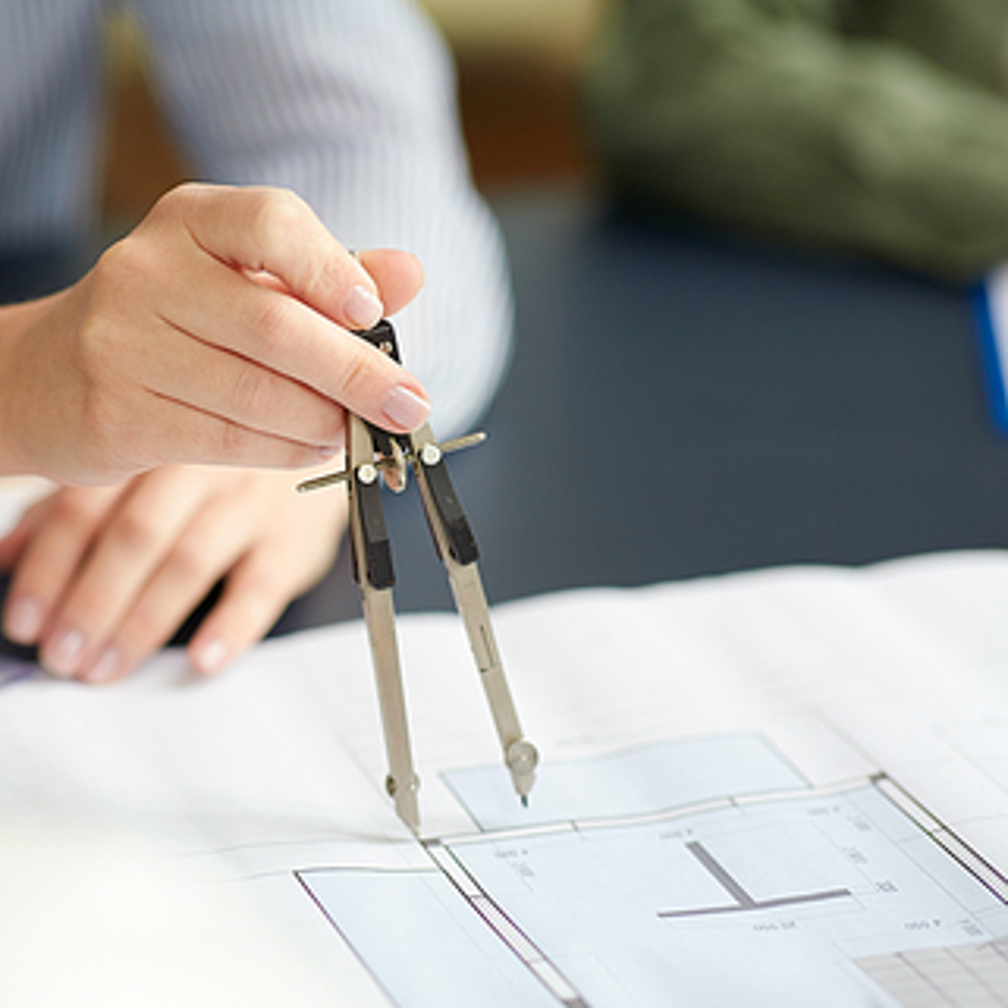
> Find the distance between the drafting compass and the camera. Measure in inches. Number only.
21.3
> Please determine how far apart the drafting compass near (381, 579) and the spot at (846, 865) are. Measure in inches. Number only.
5.5
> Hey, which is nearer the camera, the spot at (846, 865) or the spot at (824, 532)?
spot at (846, 865)
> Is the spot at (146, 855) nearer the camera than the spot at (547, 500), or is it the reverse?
spot at (146, 855)
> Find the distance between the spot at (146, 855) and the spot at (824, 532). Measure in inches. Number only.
11.2
